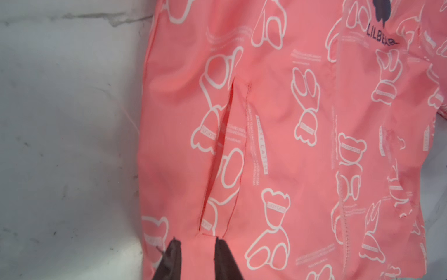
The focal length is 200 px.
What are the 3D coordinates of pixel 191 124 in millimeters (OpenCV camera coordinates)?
(-19, -9, 115)

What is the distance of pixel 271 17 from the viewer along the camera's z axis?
0.499ft

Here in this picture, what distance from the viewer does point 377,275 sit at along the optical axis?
258mm

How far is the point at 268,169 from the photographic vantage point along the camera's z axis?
0.154 metres

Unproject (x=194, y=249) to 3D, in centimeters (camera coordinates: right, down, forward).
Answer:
(-2.0, 6.8, 13.0)

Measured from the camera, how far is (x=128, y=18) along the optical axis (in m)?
0.113

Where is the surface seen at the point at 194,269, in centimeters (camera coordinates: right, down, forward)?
(-2.0, 7.9, 12.7)

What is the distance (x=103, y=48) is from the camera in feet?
0.350

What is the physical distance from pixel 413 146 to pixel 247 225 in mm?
276

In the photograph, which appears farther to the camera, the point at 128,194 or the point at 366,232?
the point at 366,232

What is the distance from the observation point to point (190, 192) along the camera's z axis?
0.121m

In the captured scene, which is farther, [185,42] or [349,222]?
[349,222]

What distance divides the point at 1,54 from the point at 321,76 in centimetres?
22.5

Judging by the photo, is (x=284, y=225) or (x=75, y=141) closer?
(x=75, y=141)

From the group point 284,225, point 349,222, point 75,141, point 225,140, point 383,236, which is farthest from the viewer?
point 383,236

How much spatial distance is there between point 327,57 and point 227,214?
16.4 centimetres

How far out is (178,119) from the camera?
0.111m

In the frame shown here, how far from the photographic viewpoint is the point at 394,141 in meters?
0.267

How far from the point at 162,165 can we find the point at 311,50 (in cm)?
15.9

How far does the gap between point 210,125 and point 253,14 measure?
7.4cm

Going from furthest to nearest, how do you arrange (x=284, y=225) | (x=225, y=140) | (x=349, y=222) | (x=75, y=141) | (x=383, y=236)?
1. (x=383, y=236)
2. (x=349, y=222)
3. (x=284, y=225)
4. (x=225, y=140)
5. (x=75, y=141)

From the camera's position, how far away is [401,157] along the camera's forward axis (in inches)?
11.00

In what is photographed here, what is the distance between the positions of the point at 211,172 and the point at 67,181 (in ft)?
0.275
